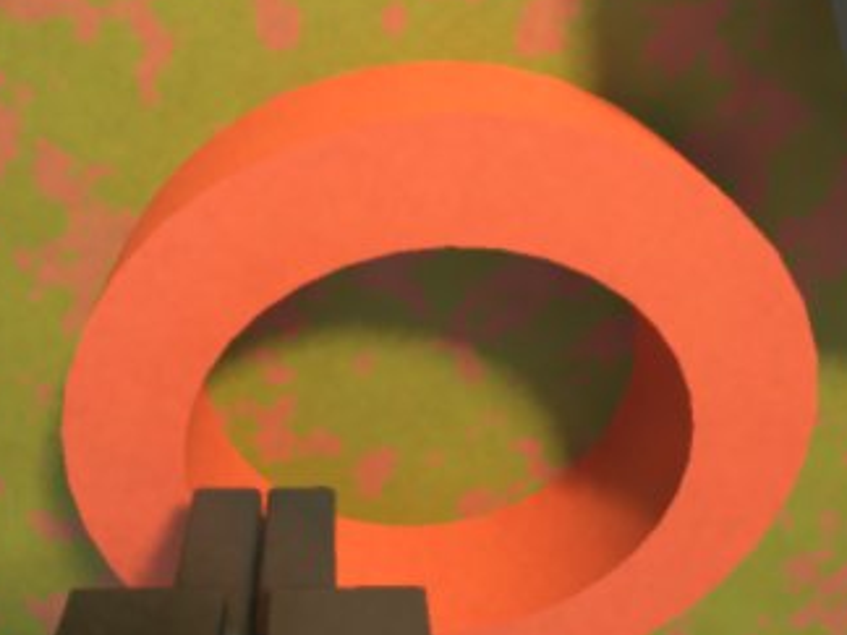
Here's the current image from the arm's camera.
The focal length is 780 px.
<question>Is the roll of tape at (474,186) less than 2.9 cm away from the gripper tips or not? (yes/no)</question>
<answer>no</answer>
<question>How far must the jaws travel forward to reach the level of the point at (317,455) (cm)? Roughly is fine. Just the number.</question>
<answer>3</answer>
